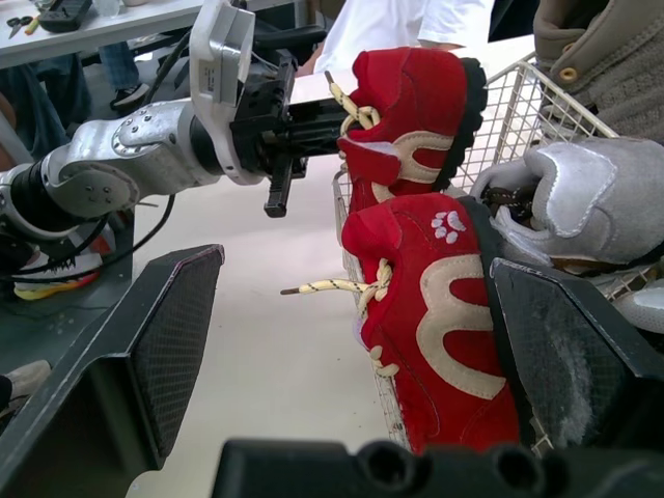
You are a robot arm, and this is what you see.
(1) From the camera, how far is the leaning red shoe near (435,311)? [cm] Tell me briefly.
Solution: The z-distance from the camera to the leaning red shoe near (435,311) is 18.2cm.
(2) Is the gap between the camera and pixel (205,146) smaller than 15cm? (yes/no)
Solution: No.
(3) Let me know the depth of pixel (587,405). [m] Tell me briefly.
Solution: Seen from the camera, pixel (587,405) lies at a depth of 0.067m.
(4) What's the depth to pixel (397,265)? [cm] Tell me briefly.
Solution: The camera is separated from pixel (397,265) by 19.1cm.
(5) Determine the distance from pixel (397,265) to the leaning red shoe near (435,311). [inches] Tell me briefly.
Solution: The leaning red shoe near (435,311) lies at a distance from pixel (397,265) of about 1.1in.
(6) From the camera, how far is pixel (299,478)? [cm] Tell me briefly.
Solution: Measured from the camera, pixel (299,478) is 4.3cm away.
